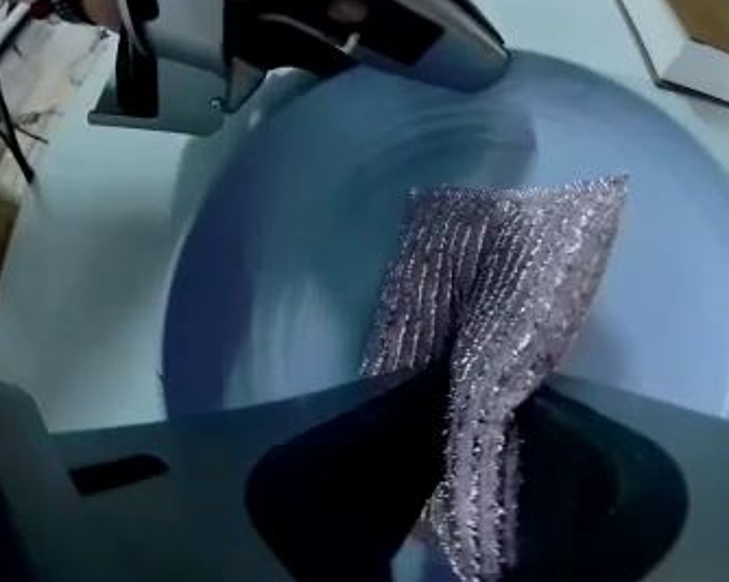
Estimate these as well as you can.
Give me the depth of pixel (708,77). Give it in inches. approximately 4.5 inches
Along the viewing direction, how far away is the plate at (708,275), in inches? approximately 4.0 inches
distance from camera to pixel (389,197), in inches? approximately 5.5 inches
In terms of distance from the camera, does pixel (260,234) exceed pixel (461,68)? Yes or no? yes
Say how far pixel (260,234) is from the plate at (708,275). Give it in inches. approximately 7.9 inches
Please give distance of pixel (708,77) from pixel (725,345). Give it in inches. approximately 7.6 inches
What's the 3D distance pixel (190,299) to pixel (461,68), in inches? approximately 5.3 inches
